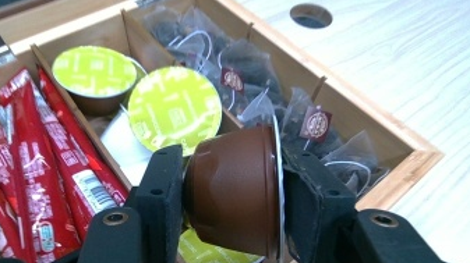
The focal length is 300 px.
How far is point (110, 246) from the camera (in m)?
0.061
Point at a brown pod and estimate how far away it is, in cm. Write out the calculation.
Location: (230, 192)
Edges: (228, 134), (233, 249)
Size in pixels = √((233 − 228)² + (249 − 134)²) = 115 px
Physical size ≈ 3.7 cm
Depth = focal length × physical size / size in pixels = 300 × 3.7 / 115 = 9.7 cm
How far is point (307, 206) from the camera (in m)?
0.080
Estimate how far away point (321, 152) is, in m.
0.203
